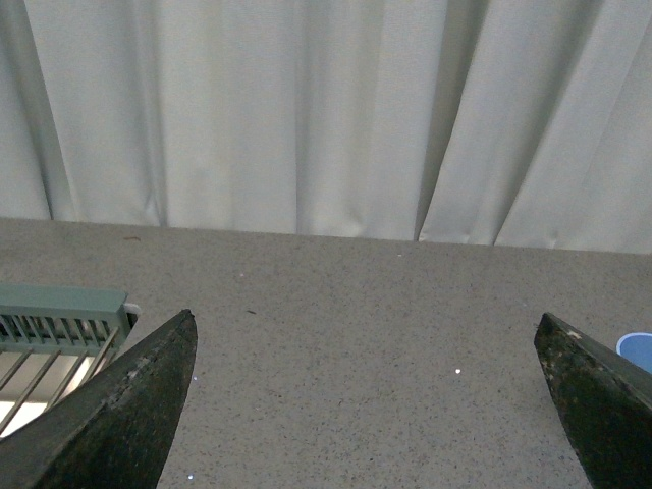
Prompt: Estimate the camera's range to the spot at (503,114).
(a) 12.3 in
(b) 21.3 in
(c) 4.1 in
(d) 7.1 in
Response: b

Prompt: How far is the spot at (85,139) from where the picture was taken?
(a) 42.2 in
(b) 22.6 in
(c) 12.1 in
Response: b

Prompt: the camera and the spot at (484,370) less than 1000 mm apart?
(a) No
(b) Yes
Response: b

